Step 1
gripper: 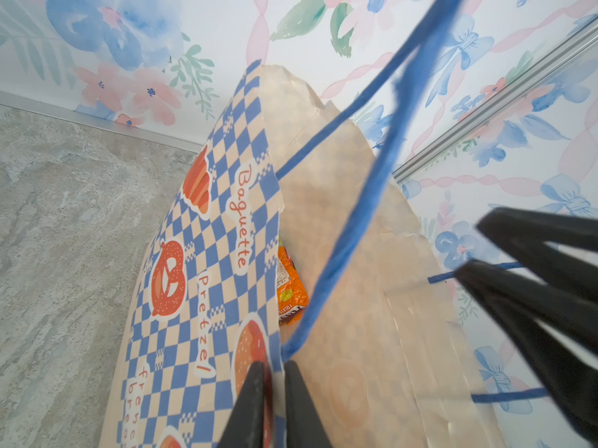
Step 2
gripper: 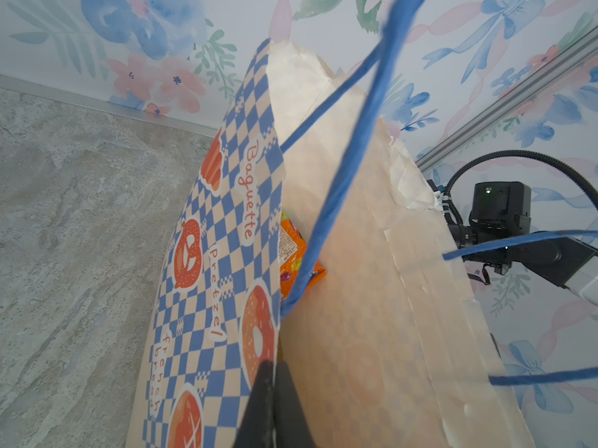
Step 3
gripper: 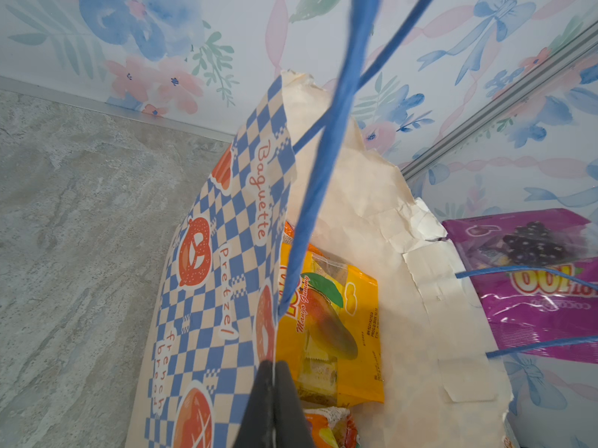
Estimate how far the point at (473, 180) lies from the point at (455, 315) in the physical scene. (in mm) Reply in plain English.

Around 631 millimeters.

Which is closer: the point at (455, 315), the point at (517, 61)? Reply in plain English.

The nearer one is the point at (455, 315).

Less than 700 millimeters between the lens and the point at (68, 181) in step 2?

yes

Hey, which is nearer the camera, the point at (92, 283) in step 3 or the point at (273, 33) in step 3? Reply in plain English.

The point at (92, 283) in step 3 is closer to the camera.

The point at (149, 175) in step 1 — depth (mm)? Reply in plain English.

That's 381 millimeters.

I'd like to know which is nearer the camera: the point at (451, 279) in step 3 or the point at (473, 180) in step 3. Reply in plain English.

The closer one is the point at (451, 279) in step 3.

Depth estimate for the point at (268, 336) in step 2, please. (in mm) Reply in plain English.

Roughly 82 millimeters from the viewpoint.

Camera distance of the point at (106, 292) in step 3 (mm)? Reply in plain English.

The depth is 276 millimeters.

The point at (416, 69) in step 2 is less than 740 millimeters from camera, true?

yes

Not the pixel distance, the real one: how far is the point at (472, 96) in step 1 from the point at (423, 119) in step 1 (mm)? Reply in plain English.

About 120 millimeters.

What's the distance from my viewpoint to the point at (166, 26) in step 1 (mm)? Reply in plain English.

330 millimeters from the camera.

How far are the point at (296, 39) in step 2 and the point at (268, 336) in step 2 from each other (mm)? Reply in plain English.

Roughly 459 millimeters in a straight line.

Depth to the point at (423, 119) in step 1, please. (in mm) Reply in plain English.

Looks like 694 millimeters.

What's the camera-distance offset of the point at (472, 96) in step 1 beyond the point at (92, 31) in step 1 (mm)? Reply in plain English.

The point at (472, 96) in step 1 is 374 millimeters farther back.

